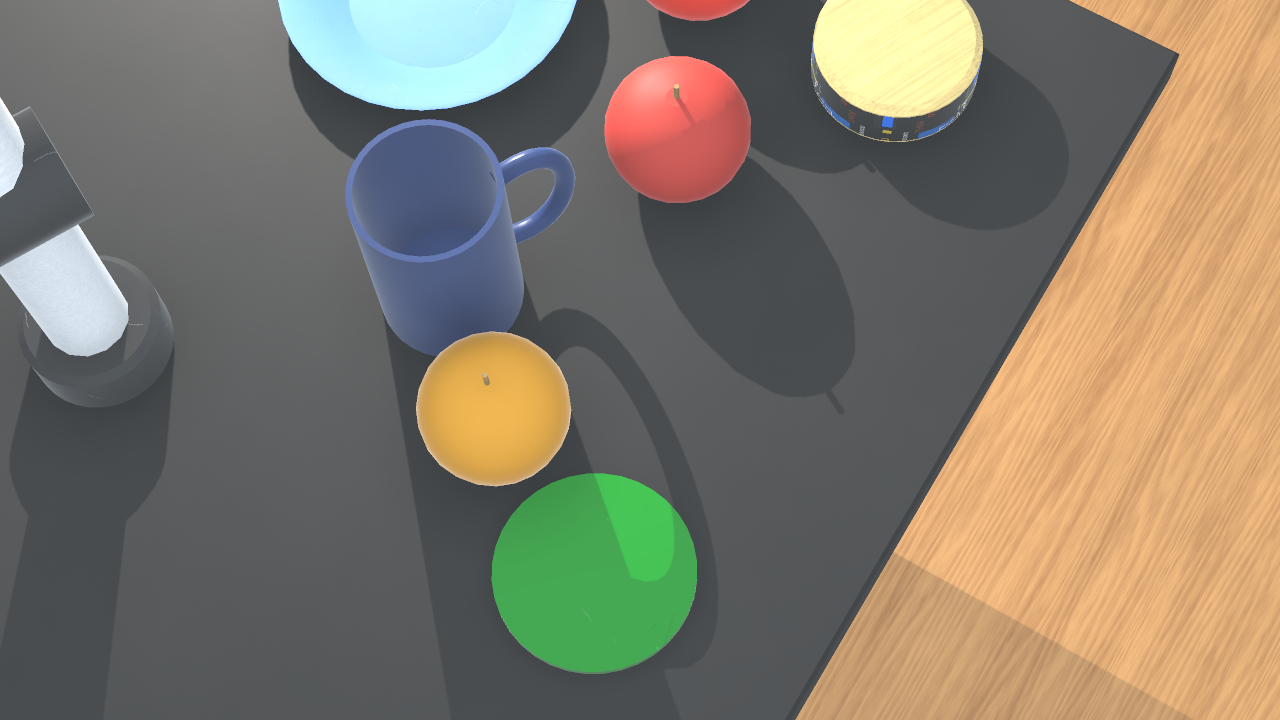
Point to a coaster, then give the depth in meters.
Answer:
[594,573], 1.007 meters

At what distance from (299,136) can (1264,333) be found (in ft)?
3.087

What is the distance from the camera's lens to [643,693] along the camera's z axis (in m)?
0.989

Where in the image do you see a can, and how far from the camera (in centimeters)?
(896,65), 106.8 centimeters

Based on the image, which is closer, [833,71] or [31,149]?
[31,149]

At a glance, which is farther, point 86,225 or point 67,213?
point 86,225

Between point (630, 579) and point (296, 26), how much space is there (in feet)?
1.111

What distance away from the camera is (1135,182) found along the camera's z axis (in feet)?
5.896

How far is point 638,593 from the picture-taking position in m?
1.002

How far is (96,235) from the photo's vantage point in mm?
1085

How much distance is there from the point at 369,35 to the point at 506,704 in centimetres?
36.2

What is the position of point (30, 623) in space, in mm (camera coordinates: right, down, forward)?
(-287, 124, 1010)

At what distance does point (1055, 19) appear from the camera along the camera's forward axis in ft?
3.657

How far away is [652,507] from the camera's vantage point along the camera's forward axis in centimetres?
101.8

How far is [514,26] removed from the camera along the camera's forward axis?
1.115 metres

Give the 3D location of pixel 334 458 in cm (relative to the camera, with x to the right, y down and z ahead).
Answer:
(-14.8, 4.8, 103.6)

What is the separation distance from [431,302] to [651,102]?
0.146 metres

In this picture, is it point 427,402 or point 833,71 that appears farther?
point 833,71

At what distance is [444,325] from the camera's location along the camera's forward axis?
3.336ft
